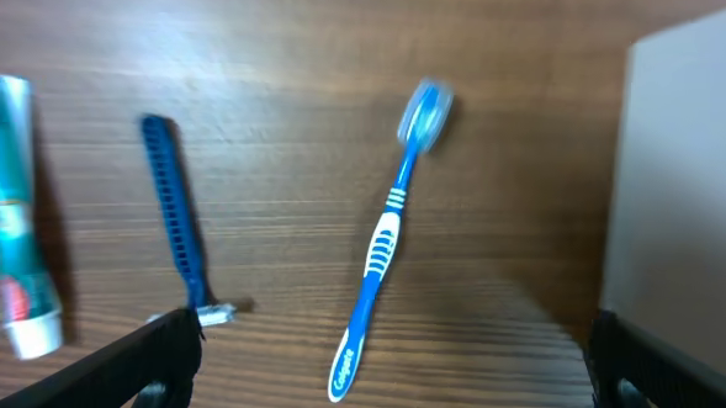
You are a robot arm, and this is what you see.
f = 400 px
Would the blue razor at 173,217 be right of centre in a horizontally flipped copy of this image?

Yes.

If you scanned the image starting at its left edge, which would you reach last, the teal-and-white toothpaste tube at 19,211 or the blue razor at 173,217?

The blue razor.

